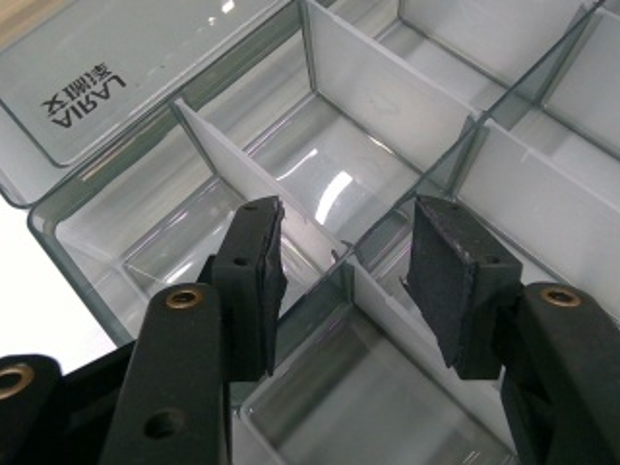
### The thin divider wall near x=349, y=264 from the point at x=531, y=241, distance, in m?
0.065 m

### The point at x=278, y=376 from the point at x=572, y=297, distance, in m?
0.084 m

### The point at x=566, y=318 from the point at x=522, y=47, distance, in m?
0.111 m

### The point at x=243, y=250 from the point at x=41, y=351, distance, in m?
0.103 m

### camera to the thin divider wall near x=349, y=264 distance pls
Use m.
0.092 m

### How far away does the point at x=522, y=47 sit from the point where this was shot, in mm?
136 mm

